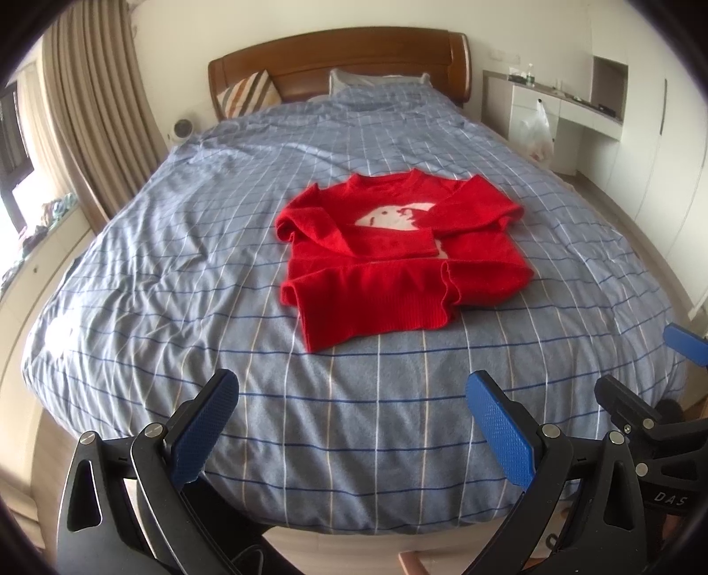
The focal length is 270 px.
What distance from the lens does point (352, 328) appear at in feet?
0.977

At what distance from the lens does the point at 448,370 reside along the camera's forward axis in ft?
0.851

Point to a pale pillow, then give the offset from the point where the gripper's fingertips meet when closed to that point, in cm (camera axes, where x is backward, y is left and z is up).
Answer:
(376, 79), offset (-115.8, -16.2, 133.4)

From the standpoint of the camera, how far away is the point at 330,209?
19.32 inches

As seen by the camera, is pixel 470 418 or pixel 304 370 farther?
pixel 304 370

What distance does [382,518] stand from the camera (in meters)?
0.212

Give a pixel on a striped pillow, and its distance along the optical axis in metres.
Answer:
(249,92), 1.339 metres

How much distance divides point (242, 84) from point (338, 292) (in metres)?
1.830

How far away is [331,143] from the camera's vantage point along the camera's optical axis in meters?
0.821

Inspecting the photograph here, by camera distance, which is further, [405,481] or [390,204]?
[390,204]

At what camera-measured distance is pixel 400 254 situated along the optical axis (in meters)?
0.371

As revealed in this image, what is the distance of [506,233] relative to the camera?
41.6 cm

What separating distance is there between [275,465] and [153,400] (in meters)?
0.172

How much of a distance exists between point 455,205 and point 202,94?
83.62 inches

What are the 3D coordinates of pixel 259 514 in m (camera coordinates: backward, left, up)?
(-0.216, 0.101, -0.245)

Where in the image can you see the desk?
[571,105]

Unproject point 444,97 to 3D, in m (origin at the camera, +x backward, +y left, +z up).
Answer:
(-1.214, -0.541, 1.129)

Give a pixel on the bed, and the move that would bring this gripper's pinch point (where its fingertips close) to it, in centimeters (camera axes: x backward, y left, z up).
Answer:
(176, 274), offset (-28.5, 30.8, 6.7)

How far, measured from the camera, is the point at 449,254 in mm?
376

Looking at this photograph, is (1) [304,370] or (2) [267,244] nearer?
(1) [304,370]

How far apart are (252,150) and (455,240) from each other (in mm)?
834
